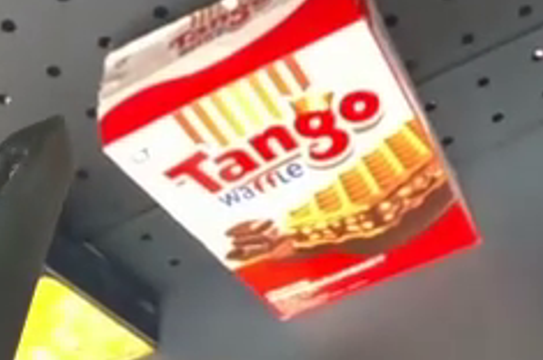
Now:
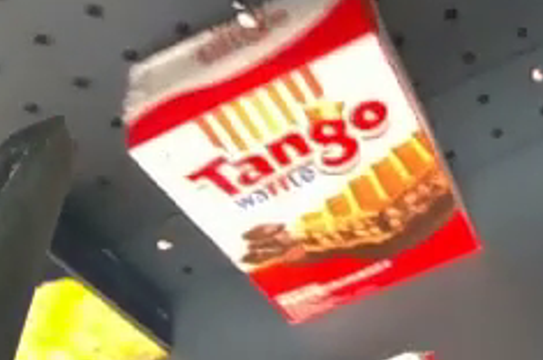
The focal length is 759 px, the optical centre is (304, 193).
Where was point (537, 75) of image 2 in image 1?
[540, 54]
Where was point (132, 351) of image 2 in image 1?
[118, 348]
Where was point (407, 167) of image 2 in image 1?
[401, 159]
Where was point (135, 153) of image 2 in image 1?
[110, 149]
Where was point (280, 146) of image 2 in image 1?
[264, 140]
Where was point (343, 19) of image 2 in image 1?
[331, 3]
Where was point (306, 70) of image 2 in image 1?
[291, 59]
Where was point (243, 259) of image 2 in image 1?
[229, 256]
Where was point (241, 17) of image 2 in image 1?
[223, 1]
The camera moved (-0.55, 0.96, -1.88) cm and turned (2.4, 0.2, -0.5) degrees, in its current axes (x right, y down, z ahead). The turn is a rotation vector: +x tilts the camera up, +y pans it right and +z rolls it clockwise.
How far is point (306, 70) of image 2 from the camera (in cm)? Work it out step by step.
Match in image 1: (291, 59)
Lens distortion: small
Without the rotation = (291, 59) rotated by (-2.4, -0.2, 0.5) degrees = (289, 91)
Shift in y = 91 − 70 = 21 px
Pixels from centre = 91 − 193 = -102 px
Depth = (focal length × move down − pixels from centre × move ahead) / shift = (759 × 0.96 − (-102) × (-1.88)) / 21 = (728.64 − 191.76) / 21 = 536.88 / 21 = 25.6 cm
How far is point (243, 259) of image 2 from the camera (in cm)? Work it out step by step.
Match in image 1: (229, 256)
Lens distortion: small
Without the rotation = (229, 256) rotated by (-2.4, -0.2, 0.5) degrees = (225, 287)
Shift in y = 287 − 259 = 28 px
Pixels from centre = 287 − 193 = 94 px
Depth = (focal length × move down − pixels from centre × move ahead) / shift = (759 × 0.96 − 94 × (-1.88)) / 28 = (728.64 − (-176.72)) / 28 = 905.36 / 28 = 32.3 cm
